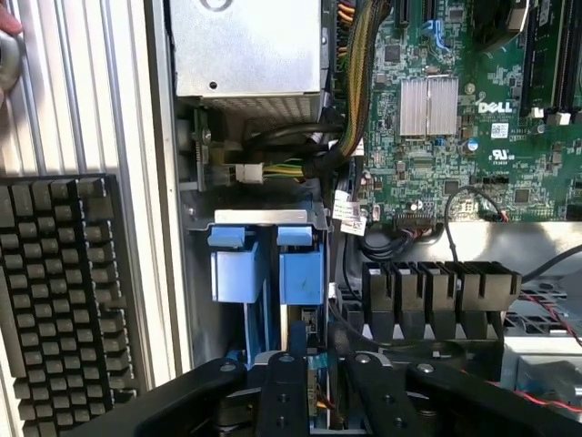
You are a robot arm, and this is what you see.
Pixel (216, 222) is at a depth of 17 cm.
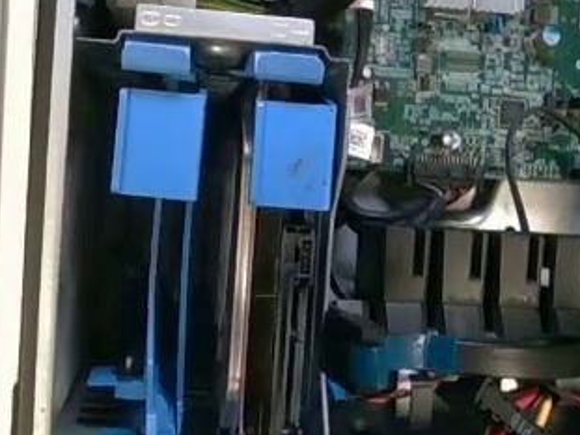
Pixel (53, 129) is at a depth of 16 cm.
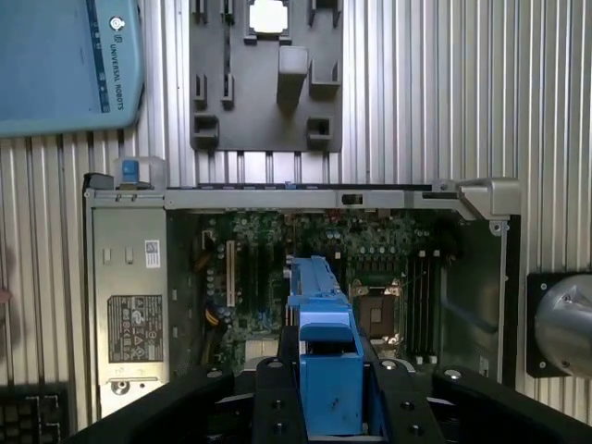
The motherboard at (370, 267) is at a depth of 50 cm.
